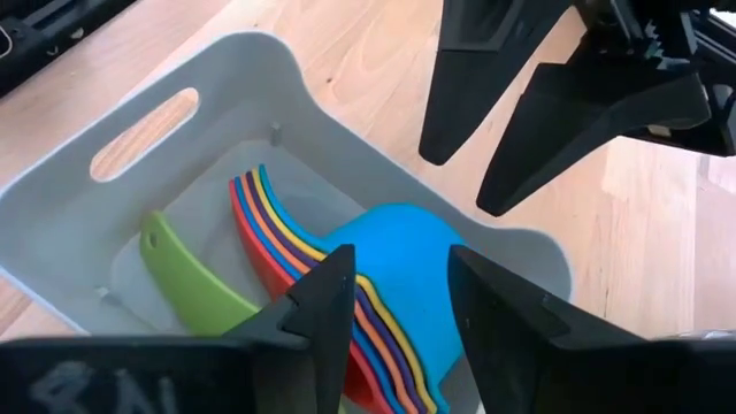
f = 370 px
Between pixel 541,329 and pixel 652,82, the one that lies farther from the camera is pixel 652,82.
Of pixel 688,351 and pixel 161,127, the one in front from the camera's view is pixel 688,351.
The camera depth at pixel 330,145 is 21.1 cm.
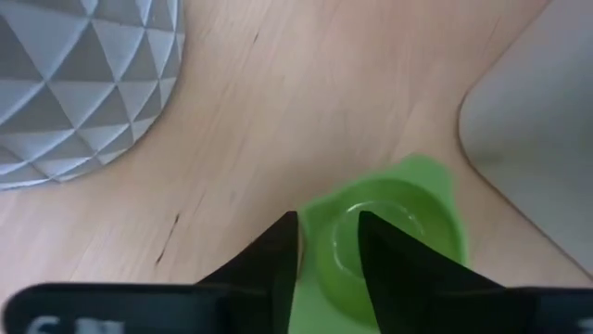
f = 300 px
Between pixel 64,111 and pixel 459,156, the one that lies farther from the camera is pixel 459,156.
Of pixel 193,41 and pixel 368,234, the one in front from the camera's view is pixel 368,234.
The camera depth at pixel 24,103 is 6.5 cm.
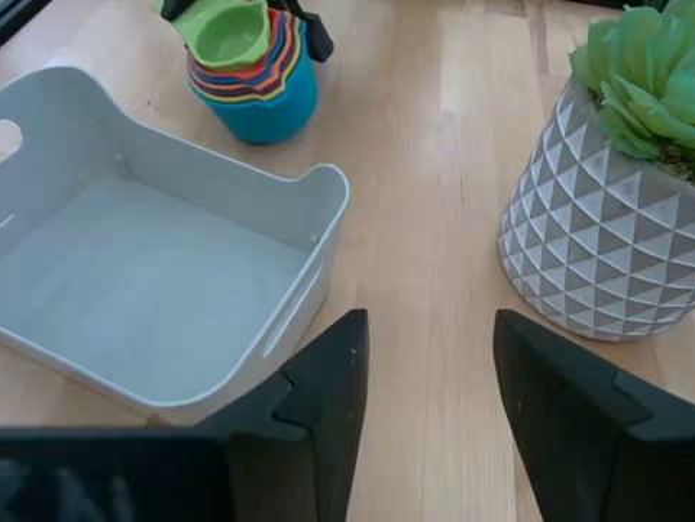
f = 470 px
Between pixel 445,377 and pixel 455,496, the one that lies farther from the camera is pixel 445,377.
Of pixel 236,255 and pixel 510,134, the one in front from the camera's view is pixel 236,255.
The camera depth at pixel 532,425 is 8.3 cm.
